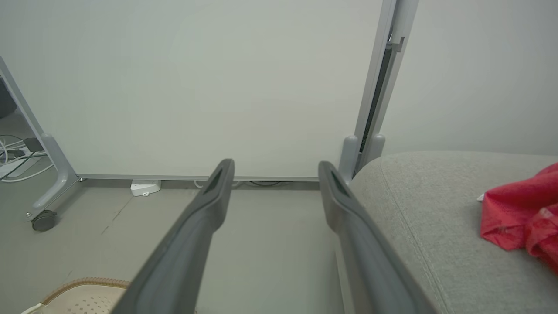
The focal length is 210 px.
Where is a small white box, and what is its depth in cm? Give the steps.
Pixel: (144, 186)
Edge pixels: (130, 187), (160, 187)
Size in pixels = 160 - 130 = 30 px
Physical size ≈ 10.0 cm
Distance from the camera = focal length * physical size / size in pixels = 210 * 10.0 / 30 = 70.0 cm
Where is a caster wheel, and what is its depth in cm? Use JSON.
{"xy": [43, 223], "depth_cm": 60.9}
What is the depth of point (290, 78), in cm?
53.7
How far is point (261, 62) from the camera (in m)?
0.52
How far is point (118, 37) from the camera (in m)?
0.49
